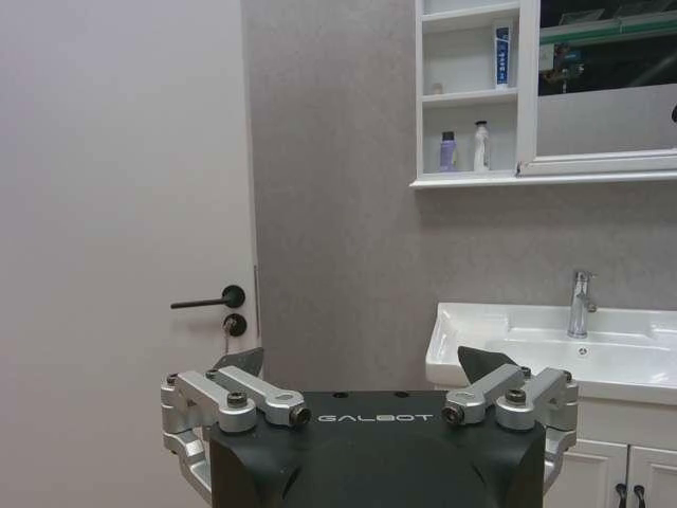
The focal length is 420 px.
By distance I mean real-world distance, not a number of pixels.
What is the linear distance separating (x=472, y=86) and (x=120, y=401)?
1093 mm

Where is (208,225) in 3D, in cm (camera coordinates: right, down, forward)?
(-23.5, -6.0, 74.5)

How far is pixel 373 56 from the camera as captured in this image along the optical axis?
1.107m

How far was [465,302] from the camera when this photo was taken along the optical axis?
1.205m

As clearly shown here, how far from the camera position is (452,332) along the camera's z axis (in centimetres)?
115.4

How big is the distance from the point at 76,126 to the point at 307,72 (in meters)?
0.631

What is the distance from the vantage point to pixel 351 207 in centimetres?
119.3

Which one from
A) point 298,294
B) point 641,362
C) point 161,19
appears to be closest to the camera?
point 161,19

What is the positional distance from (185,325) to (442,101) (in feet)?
2.613

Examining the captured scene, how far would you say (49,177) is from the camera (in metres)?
0.769

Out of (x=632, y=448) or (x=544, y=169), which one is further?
(x=544, y=169)

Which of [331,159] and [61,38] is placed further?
[331,159]

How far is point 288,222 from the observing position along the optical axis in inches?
48.88

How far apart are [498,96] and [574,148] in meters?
0.239

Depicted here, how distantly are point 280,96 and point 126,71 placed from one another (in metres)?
0.528

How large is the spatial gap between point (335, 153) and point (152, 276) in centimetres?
62.0

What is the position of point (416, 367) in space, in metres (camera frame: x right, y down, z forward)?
(0.232, 0.331, 1.274)

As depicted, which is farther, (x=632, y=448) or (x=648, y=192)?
(x=648, y=192)

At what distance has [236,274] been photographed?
752mm

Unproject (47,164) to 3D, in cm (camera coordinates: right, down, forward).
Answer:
(-54.5, -17.6, 76.5)

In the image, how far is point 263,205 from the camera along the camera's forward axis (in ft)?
3.932

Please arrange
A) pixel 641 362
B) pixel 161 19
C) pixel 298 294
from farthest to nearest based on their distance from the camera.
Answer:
pixel 298 294 > pixel 641 362 > pixel 161 19

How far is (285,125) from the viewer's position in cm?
120.0
